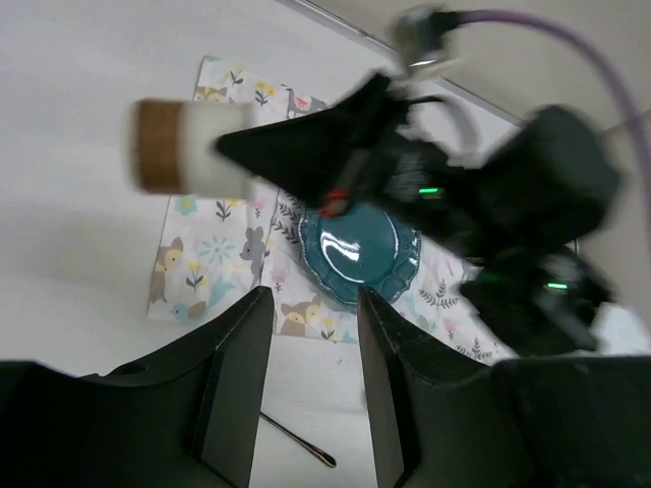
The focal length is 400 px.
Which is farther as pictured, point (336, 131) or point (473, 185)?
point (336, 131)

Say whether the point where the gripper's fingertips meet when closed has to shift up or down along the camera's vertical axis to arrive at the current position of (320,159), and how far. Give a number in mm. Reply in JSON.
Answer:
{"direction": "up", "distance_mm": 77}

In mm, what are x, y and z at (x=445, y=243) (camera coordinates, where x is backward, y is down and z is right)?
(-279, -4, 82)

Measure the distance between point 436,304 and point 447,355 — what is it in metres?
0.57

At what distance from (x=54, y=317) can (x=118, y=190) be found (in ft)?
0.49

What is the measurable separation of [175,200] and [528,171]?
1.286ft

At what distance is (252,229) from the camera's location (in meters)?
0.51

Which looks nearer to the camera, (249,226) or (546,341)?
(546,341)

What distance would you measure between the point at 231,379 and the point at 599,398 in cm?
7.2

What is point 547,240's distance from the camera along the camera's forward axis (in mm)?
240

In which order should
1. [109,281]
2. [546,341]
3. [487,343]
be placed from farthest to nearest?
[487,343] → [109,281] → [546,341]

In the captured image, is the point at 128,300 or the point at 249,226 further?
the point at 249,226

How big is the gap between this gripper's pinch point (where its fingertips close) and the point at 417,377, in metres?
0.09

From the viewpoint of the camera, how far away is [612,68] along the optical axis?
28.36 inches

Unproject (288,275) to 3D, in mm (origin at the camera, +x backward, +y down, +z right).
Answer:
(-524, 33, -53)

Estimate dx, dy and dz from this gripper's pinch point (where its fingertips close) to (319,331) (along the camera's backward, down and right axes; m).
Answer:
(-0.381, 0.093, -0.005)

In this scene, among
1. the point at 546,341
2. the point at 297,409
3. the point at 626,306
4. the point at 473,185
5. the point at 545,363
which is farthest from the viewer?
the point at 626,306

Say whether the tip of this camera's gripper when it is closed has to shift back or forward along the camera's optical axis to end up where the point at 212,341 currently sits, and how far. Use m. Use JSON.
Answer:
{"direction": "back", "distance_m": 0.058}

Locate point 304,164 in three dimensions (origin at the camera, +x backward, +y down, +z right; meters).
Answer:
(-0.269, -0.058, -0.016)

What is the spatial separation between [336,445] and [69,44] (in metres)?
0.58

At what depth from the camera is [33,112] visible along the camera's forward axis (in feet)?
1.38

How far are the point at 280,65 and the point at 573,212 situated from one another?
48.7cm

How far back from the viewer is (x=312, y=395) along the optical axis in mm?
511

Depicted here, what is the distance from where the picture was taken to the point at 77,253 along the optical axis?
1.367 feet

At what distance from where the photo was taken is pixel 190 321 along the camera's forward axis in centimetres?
45.6

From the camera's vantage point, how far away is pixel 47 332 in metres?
0.39

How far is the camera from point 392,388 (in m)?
0.07
